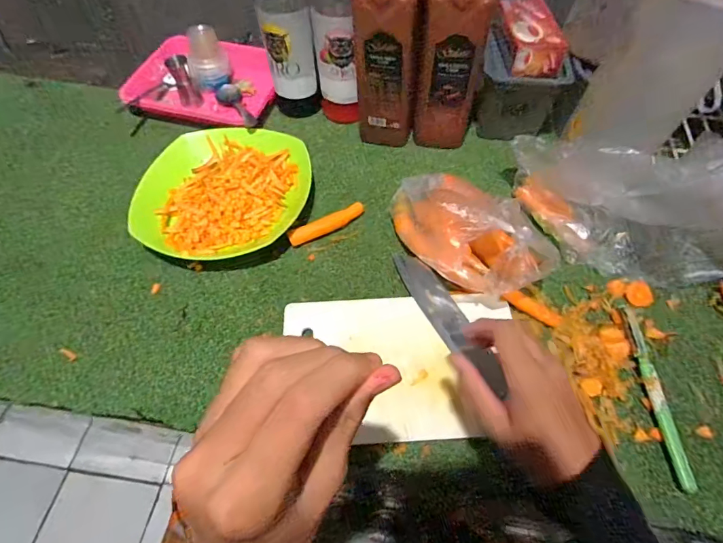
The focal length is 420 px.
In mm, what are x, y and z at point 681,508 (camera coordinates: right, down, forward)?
(281, 207, 365)

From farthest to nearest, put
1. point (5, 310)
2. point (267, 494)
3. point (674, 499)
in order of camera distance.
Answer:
1. point (5, 310)
2. point (674, 499)
3. point (267, 494)

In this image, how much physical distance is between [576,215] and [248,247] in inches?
15.44

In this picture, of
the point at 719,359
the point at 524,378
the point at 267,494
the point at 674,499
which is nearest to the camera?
the point at 267,494

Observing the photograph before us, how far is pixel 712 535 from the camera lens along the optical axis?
1.169ft

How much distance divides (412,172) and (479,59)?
6.31 inches

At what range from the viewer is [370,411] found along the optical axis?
1.314 ft

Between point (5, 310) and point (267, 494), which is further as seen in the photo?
point (5, 310)

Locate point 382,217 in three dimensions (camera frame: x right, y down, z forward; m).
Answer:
(0.027, -0.069, 0.530)

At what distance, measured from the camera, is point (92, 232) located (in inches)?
21.08

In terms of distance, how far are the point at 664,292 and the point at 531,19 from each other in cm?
37.4

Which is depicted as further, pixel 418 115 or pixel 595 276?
pixel 418 115

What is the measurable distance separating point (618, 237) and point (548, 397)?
0.28 meters

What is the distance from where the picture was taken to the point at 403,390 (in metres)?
0.41

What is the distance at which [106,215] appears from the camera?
1.797 ft

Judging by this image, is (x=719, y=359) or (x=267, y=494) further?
(x=719, y=359)

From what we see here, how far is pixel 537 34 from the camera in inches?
19.79

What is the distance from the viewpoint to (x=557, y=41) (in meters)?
0.49

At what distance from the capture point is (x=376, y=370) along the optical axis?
17.0 centimetres

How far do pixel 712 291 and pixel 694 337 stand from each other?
63mm

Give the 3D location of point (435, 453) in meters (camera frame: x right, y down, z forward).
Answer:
(0.068, 0.167, 0.384)

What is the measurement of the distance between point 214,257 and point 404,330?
0.773ft

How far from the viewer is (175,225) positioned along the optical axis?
0.51m
